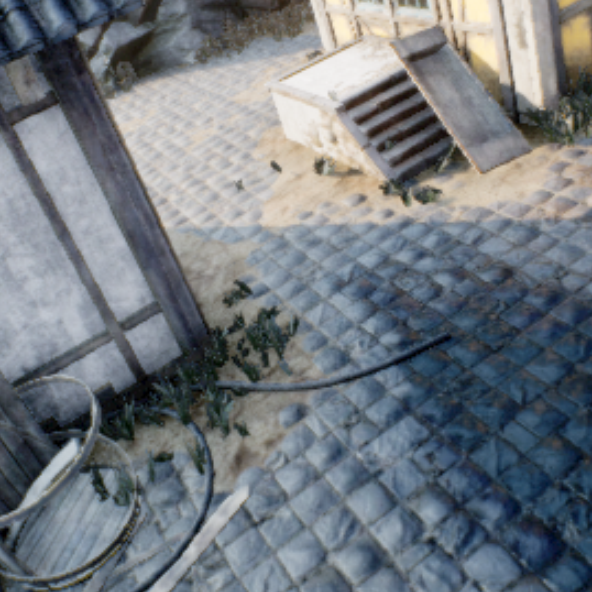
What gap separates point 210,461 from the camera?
195 inches

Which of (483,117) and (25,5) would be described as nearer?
(25,5)

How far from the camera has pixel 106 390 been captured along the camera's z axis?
557cm

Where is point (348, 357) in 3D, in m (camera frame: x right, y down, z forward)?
(0.39, 0.43, 5.44)

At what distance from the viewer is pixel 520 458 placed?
4.34 meters

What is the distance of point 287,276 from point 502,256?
6.28ft

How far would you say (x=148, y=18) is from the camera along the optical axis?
13241 mm

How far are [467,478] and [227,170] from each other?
542cm

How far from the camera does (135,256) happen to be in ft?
17.2

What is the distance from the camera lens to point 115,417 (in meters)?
5.56

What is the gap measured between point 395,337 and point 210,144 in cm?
513

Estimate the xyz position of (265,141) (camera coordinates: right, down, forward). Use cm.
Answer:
(-41, -207, 905)

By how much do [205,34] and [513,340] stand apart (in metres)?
10.2

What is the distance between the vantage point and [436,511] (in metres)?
4.24

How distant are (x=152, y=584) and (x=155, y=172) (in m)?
6.04

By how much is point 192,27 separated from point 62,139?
30.9 feet

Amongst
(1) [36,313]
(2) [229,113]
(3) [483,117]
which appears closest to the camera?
(1) [36,313]

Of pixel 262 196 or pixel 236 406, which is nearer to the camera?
pixel 236 406

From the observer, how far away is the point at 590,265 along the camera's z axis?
545cm

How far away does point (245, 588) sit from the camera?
423 centimetres

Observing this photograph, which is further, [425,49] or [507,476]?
[425,49]

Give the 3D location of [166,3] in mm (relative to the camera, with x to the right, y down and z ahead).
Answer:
(-2569, -5818, 13223)

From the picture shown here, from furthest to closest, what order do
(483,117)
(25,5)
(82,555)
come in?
(483,117) → (82,555) → (25,5)
